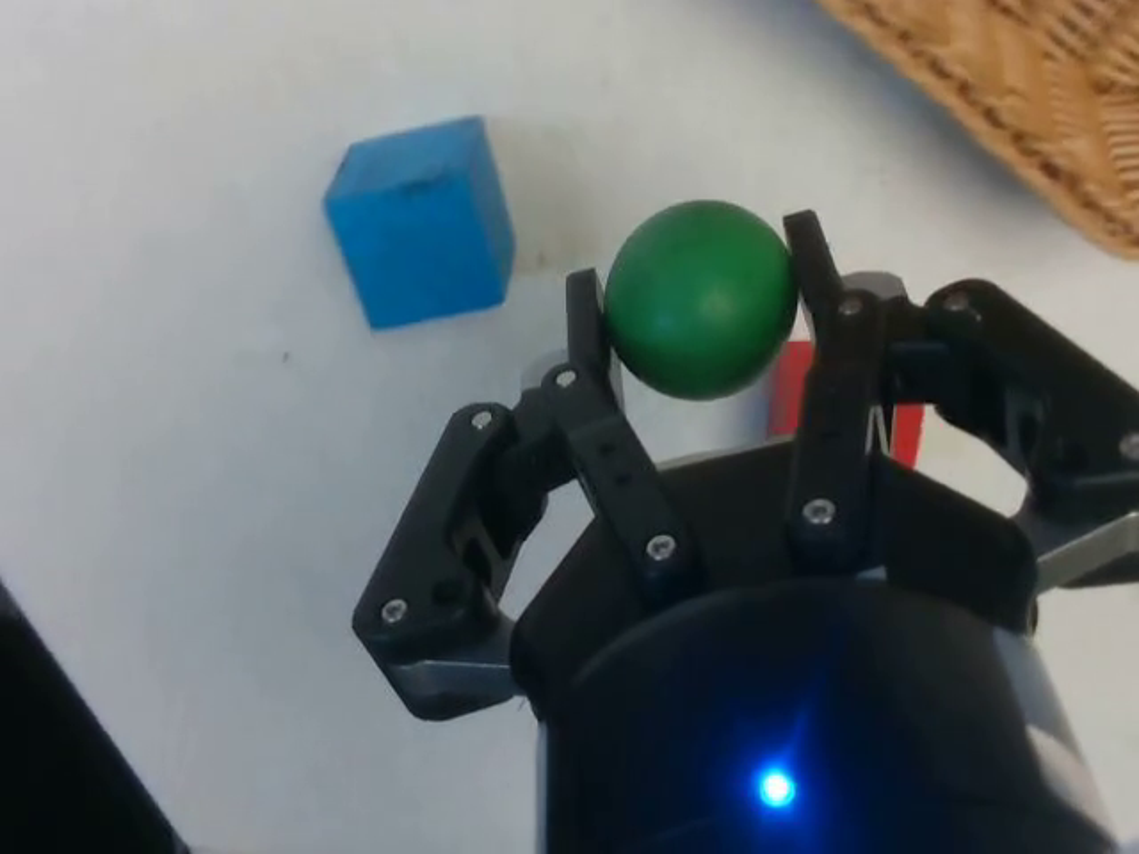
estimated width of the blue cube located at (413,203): 6.0 cm
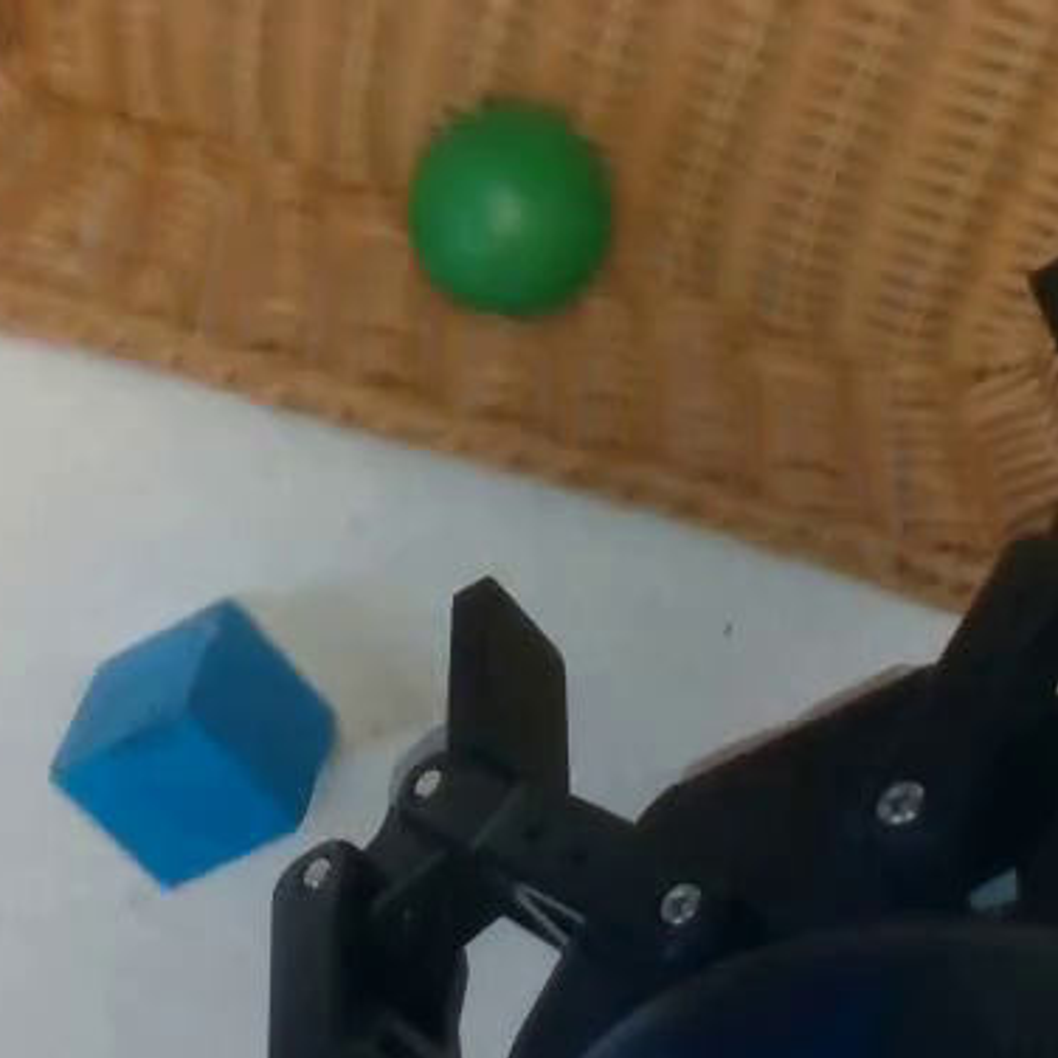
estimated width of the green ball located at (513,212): 4.1 cm
